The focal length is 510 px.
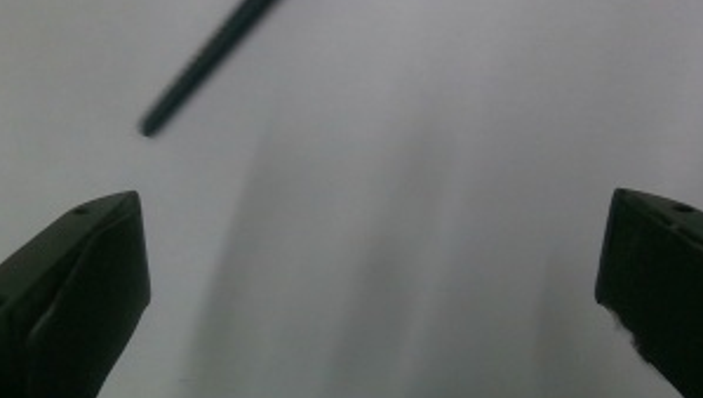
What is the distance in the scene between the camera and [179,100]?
0.139 m

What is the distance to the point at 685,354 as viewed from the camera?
0.078 metres

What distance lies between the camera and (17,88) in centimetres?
13.5

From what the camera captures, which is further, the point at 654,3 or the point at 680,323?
the point at 654,3

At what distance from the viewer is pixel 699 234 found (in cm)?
7.8

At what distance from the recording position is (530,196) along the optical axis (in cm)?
14.7

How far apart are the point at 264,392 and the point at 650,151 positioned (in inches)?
5.06

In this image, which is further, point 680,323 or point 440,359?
point 440,359

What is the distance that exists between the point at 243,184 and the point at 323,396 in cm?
6.2

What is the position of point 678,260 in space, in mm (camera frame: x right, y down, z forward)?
(48, 9, 79)

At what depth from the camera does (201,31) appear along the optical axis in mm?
139

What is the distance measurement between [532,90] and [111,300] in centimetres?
12.2

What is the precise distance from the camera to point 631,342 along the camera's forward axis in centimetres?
14.9

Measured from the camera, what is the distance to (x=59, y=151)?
0.136 m

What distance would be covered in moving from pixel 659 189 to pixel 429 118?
0.069 meters

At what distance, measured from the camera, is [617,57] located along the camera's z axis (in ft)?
0.492

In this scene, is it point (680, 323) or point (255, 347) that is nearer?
point (680, 323)

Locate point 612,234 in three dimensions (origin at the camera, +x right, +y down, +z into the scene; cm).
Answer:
(4.6, 0.6, 9.3)

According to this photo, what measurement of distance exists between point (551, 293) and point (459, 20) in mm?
82

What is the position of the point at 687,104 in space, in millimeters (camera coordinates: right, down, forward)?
(97, -27, 152)
